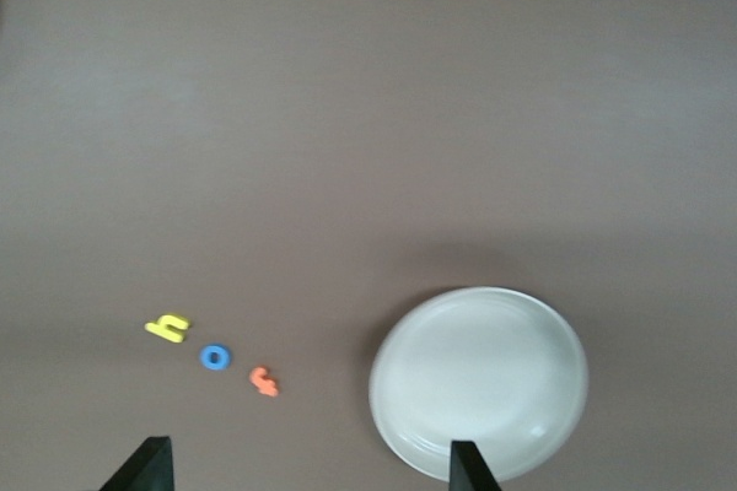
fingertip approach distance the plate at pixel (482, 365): 285 mm
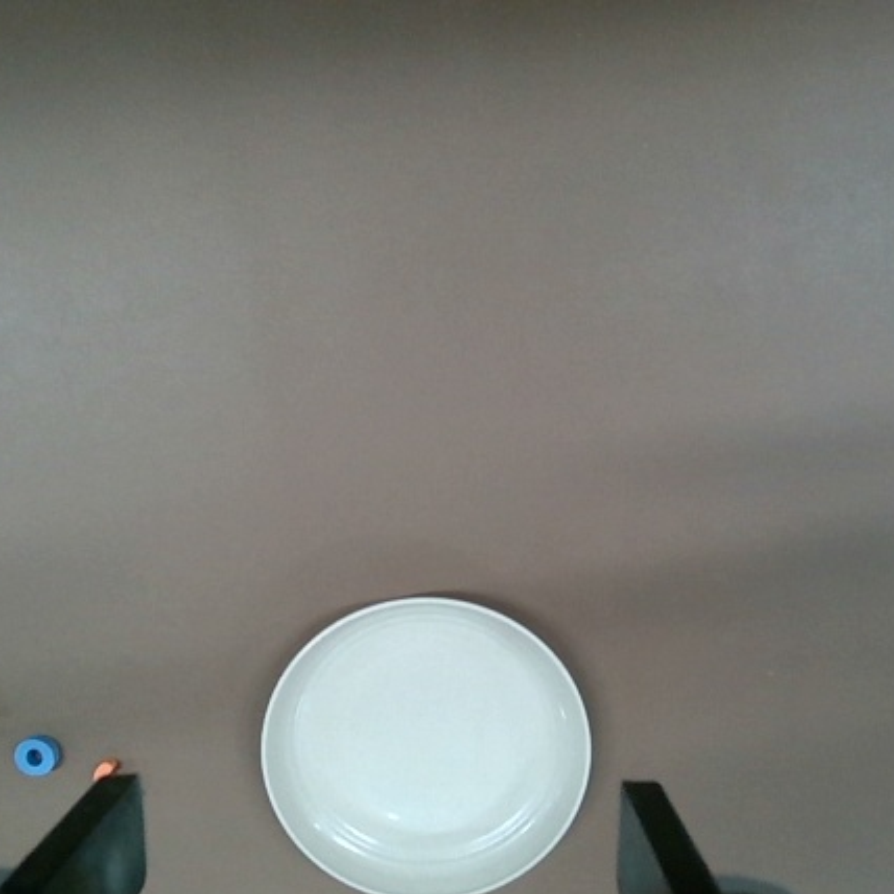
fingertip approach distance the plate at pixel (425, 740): 331 mm
